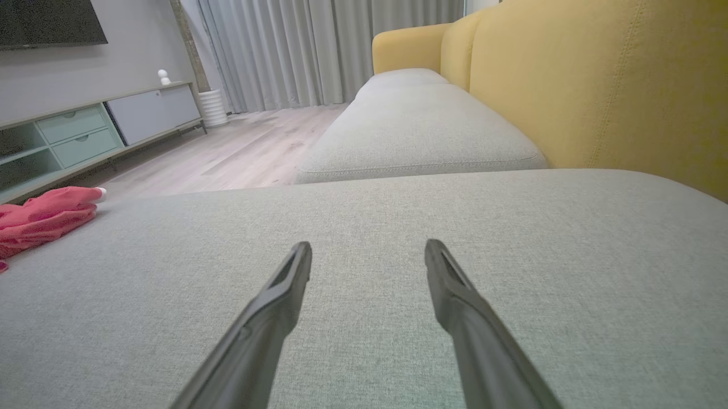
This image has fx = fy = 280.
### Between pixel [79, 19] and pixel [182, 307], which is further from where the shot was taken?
pixel [79, 19]

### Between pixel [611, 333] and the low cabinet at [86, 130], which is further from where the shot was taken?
low cabinet at [86, 130]

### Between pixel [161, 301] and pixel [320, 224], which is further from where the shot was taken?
pixel [320, 224]

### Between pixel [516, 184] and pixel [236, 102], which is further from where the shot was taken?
pixel [236, 102]

